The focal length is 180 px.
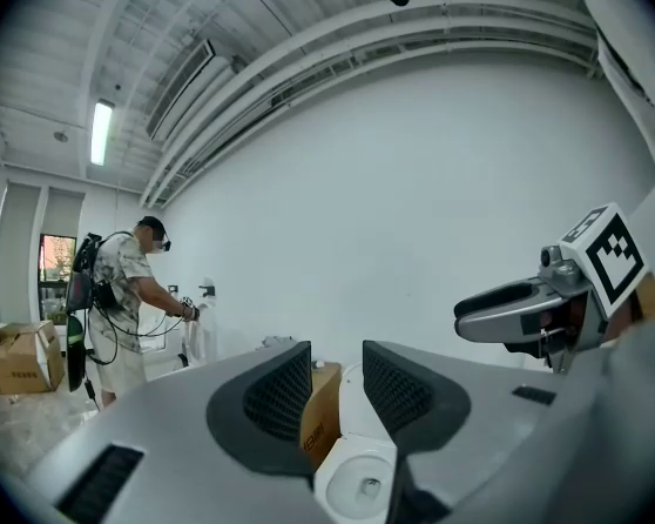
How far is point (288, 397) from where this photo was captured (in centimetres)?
8.8

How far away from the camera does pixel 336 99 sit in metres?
1.065

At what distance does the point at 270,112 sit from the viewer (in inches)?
48.34

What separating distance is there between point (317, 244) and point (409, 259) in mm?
528

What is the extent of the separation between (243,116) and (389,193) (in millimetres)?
1546

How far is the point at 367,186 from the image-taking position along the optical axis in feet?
3.050

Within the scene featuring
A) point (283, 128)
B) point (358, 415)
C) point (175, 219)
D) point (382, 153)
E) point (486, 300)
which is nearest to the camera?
point (486, 300)

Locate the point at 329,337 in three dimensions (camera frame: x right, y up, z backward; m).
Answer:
(0.008, -0.442, -0.993)

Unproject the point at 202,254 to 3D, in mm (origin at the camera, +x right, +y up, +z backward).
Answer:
(-1388, 76, -1760)

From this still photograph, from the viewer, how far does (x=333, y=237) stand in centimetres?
101.2

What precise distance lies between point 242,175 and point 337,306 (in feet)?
4.796

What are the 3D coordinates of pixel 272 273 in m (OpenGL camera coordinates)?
(-0.383, -0.079, -1.222)

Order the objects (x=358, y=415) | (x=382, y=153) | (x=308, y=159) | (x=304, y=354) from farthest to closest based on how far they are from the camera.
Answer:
(x=308, y=159)
(x=382, y=153)
(x=358, y=415)
(x=304, y=354)

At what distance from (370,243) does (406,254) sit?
0.195 meters

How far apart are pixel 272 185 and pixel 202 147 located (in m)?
1.245

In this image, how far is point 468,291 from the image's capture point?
67.4 cm

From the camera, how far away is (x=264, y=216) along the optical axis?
130.0 centimetres

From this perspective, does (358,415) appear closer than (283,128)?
Yes

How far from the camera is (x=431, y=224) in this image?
769 mm

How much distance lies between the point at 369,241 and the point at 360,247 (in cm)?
5.4

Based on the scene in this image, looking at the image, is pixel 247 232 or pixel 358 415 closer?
pixel 358 415

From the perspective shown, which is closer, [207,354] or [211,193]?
[207,354]

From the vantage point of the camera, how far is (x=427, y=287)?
76.6 centimetres
